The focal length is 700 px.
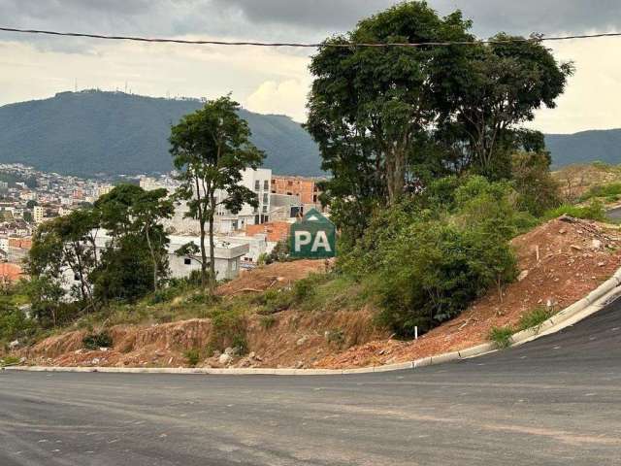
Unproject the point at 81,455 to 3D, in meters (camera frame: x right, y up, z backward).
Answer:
(-2.72, -2.65, -8.28)

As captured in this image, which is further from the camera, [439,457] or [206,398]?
[206,398]

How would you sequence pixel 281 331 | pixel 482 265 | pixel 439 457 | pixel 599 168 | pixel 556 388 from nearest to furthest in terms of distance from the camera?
pixel 439 457
pixel 556 388
pixel 482 265
pixel 281 331
pixel 599 168

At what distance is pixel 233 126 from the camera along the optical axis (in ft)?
109

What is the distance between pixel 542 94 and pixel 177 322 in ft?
72.5

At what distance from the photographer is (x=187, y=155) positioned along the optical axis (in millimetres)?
33812

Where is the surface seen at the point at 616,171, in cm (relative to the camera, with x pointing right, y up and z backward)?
(2355, 474, -5350)

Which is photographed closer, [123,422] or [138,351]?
[123,422]

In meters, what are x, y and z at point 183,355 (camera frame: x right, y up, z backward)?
(-4.26, -4.13, -23.39)

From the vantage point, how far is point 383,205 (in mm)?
34312

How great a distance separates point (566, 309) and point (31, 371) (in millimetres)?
21143

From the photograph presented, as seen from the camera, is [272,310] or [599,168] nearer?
[272,310]

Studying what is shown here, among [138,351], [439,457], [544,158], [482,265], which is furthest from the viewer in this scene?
[544,158]

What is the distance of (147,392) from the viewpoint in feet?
47.3

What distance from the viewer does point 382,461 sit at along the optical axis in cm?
682

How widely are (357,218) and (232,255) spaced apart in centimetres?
3403

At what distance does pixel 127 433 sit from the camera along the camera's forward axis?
9383 millimetres

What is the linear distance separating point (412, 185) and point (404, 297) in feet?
53.7

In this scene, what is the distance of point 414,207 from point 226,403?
1603 cm

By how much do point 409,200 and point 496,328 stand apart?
46.0 ft

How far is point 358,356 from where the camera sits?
52.3 feet

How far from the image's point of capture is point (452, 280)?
15.6m

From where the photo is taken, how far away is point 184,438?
28.4 feet
